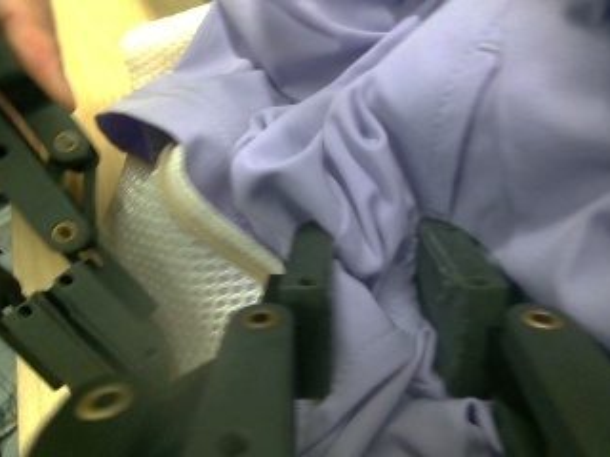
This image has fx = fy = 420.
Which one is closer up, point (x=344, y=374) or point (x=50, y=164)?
Point (x=344, y=374) is closer to the camera.
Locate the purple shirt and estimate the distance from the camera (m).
(x=525, y=143), 0.077 metres
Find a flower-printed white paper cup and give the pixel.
I can't find the flower-printed white paper cup in this picture.
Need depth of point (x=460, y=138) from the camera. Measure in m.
Close to 0.087 metres.
